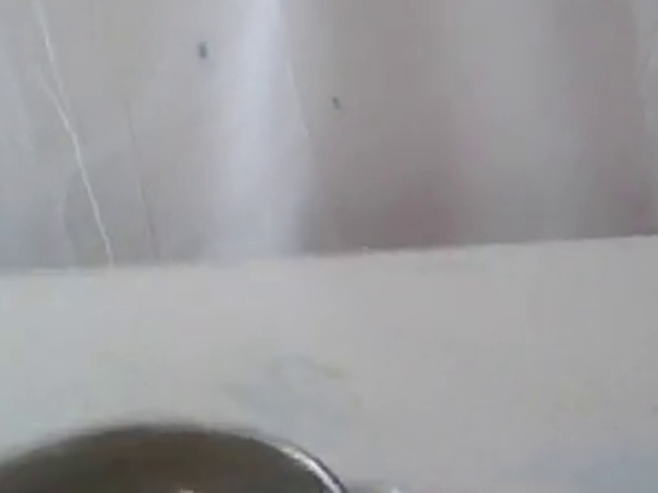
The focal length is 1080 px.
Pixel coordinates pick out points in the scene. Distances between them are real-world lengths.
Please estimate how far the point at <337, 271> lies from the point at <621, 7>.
Roughly 25.6 centimetres.
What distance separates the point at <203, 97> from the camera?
Roughly 84.3 centimetres.
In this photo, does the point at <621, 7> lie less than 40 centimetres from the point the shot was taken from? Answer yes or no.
No.
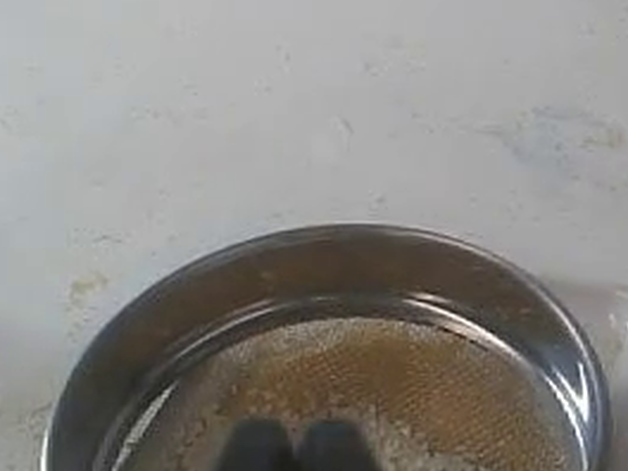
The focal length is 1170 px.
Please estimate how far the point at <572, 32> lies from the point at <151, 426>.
Roughly 38.0 centimetres.
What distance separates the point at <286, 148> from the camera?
Roughly 67.2 centimetres.
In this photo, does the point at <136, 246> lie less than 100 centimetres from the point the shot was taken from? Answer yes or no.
Yes.
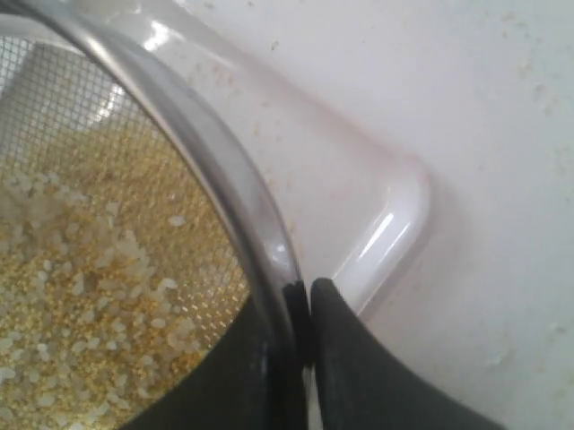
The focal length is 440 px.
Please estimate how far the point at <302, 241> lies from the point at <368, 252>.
Roughly 2.9 centimetres.
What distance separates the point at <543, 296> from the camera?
Roughly 18.9 centimetres.
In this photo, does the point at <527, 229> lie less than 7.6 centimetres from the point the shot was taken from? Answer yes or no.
No.
